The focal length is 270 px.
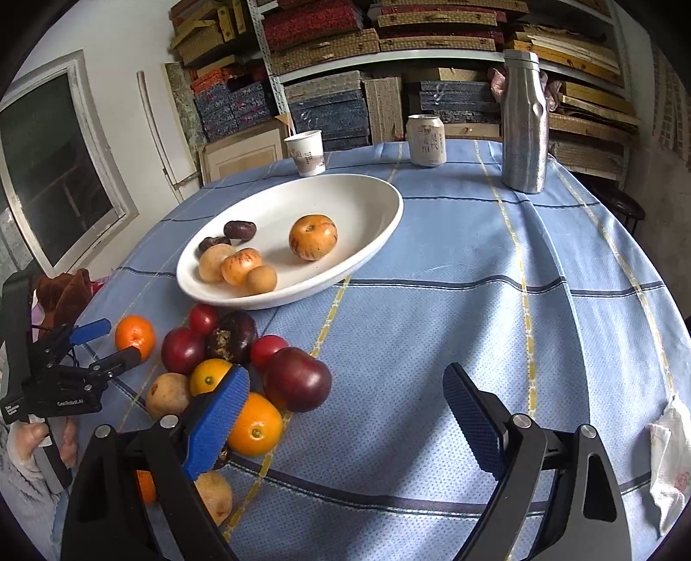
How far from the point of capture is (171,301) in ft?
0.896

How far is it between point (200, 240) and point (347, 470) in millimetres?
306

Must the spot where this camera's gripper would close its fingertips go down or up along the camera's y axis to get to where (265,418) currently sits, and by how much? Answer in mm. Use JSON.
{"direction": "down", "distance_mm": 29}

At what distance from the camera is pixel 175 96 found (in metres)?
1.005

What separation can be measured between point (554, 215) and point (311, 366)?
1.049ft

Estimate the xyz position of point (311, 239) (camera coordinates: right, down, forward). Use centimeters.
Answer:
(-3.1, -4.7, 22.4)

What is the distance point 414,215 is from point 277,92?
51.08 inches

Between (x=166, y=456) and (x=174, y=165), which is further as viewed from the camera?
(x=174, y=165)

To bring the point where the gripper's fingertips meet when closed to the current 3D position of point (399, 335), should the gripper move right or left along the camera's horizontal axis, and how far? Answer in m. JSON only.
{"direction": "right", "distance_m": 0.035}

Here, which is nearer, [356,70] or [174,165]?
[356,70]

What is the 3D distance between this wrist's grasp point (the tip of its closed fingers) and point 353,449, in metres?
0.050

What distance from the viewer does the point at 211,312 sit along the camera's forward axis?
0.665 feet

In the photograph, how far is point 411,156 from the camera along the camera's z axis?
0.413m

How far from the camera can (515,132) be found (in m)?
0.258

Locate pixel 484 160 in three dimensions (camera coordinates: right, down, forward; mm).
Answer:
(256, -250, 405)

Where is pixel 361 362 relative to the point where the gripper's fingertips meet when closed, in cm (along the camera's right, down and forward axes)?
(0.8, 0.9, 4.3)

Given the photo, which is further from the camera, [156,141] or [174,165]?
[174,165]

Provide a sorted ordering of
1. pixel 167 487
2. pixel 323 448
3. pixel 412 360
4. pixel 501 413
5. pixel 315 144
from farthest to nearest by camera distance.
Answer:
1. pixel 315 144
2. pixel 412 360
3. pixel 323 448
4. pixel 501 413
5. pixel 167 487

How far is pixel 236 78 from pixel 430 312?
70.58 inches

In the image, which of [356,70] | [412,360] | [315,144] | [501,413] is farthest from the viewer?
[356,70]

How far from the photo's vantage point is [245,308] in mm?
197

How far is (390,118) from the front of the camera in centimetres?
108.9

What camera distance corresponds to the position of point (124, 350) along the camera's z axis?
162mm

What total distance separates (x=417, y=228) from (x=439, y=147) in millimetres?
219

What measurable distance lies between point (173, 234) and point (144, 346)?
323 mm

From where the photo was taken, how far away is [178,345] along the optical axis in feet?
0.551

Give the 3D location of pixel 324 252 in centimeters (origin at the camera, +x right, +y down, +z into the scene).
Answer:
(-2.0, -3.7, 23.2)
